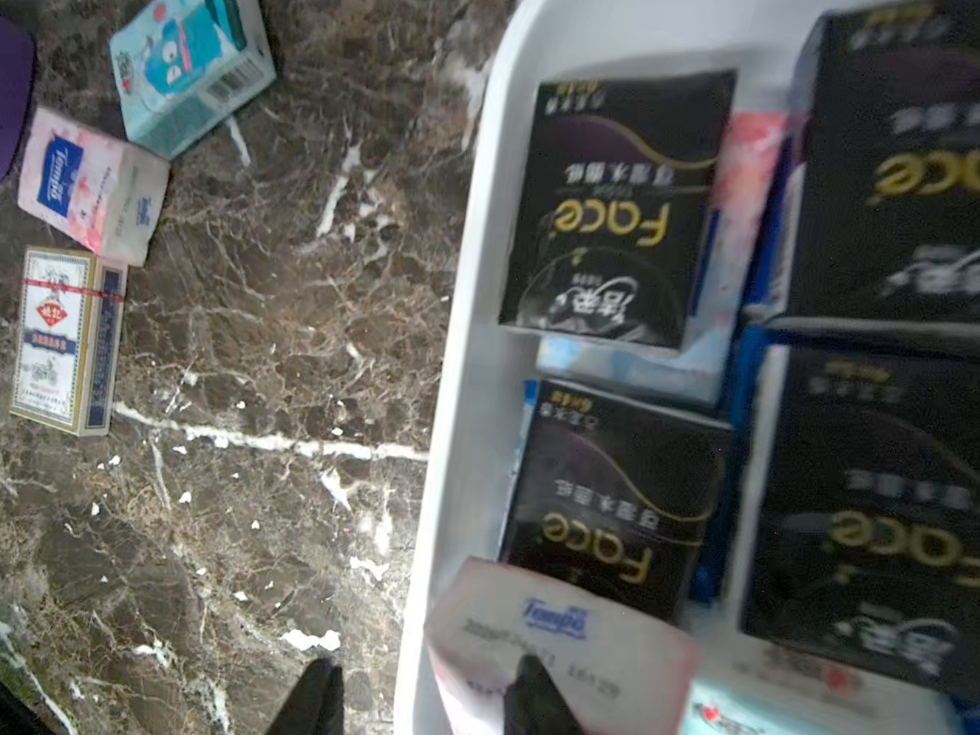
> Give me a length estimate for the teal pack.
77 millimeters
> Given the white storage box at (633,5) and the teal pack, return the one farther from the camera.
The teal pack
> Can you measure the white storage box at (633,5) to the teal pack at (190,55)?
180 millimeters
